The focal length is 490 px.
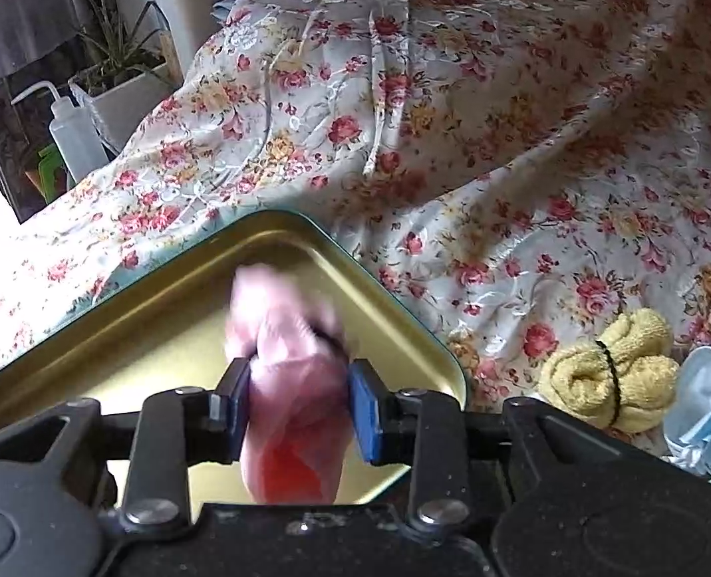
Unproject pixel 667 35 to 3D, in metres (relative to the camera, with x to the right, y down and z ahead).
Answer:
(0.343, -0.255, 0.400)

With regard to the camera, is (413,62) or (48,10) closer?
(413,62)

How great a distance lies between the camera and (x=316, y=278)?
1.151 ft

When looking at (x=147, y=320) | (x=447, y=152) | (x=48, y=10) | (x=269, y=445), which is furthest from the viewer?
(x=48, y=10)

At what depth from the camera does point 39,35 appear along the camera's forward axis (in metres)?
0.595

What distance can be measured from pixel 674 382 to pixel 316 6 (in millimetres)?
407

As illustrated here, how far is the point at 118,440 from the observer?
8.2 centimetres

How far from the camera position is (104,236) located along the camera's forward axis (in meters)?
0.392

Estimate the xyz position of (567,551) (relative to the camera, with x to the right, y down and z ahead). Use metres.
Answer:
(0.026, 0.032, 0.050)

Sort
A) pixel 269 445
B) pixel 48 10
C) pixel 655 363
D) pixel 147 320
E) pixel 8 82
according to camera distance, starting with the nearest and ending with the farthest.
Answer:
pixel 269 445
pixel 655 363
pixel 147 320
pixel 48 10
pixel 8 82

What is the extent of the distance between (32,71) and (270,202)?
33.83 inches

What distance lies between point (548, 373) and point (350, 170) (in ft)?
0.650

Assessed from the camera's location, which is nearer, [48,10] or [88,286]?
[88,286]

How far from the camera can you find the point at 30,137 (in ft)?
3.003

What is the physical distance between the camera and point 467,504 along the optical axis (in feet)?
0.199

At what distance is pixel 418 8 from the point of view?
1.281ft

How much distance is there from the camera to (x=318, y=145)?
1.260ft

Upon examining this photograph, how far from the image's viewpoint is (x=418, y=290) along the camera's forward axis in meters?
0.344

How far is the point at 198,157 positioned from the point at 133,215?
0.082 meters

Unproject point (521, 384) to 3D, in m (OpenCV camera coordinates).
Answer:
(0.107, 0.063, 0.303)

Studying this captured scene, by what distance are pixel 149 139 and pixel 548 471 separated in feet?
1.653

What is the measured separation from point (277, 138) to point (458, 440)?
370mm

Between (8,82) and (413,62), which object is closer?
(413,62)
